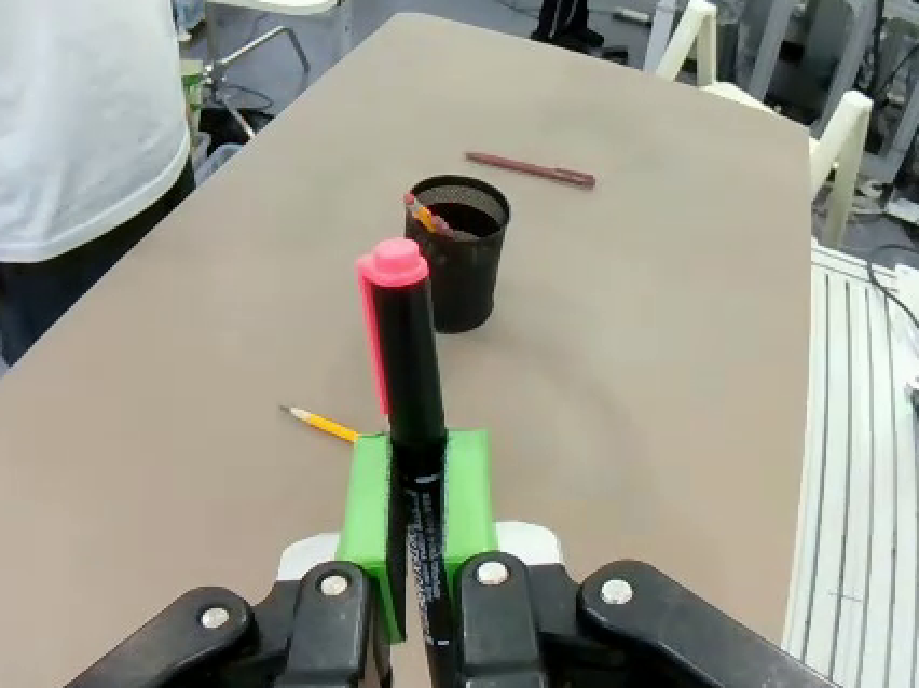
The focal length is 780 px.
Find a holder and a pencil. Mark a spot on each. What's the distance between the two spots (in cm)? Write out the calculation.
Holder: at (458, 253), depth ≈ 58.4 cm
Pencil: at (324, 423), depth ≈ 55.9 cm
Offset across the image ≈ 15.8 cm
Depth offset = 58.4 − 55.9 = 2.5 cm
Distance = √(offset across the image² + depth offset²) = √(15.8² + 2.5²) = 16.0 cm
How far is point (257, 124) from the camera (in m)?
2.518
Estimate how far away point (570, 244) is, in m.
0.736
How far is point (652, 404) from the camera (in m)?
0.599
